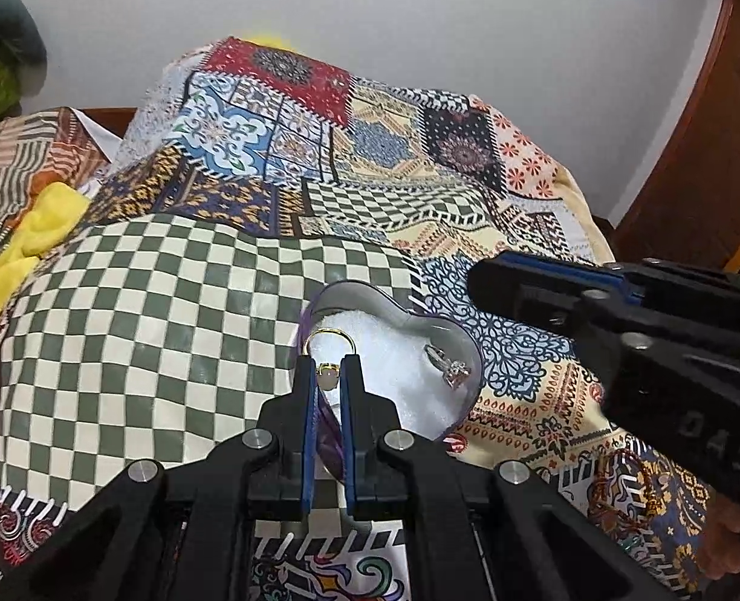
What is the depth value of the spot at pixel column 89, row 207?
0.295 m
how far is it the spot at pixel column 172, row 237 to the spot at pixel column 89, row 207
0.200 m
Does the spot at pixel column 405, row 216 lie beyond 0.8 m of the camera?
no
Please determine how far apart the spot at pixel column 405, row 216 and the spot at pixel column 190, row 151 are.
0.220 m
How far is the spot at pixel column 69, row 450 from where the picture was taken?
0.121 m
